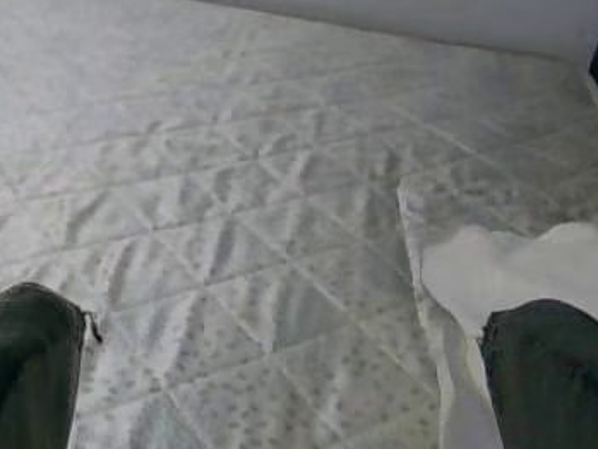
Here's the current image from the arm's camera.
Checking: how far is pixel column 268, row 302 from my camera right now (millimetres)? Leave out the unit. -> 625
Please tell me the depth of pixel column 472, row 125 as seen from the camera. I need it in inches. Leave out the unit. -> 39.8
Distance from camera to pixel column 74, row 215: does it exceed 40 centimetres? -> Yep.
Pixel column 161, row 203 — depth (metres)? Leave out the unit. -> 0.727
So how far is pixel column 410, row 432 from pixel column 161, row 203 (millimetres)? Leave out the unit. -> 353
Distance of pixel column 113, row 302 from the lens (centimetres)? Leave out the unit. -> 58.8
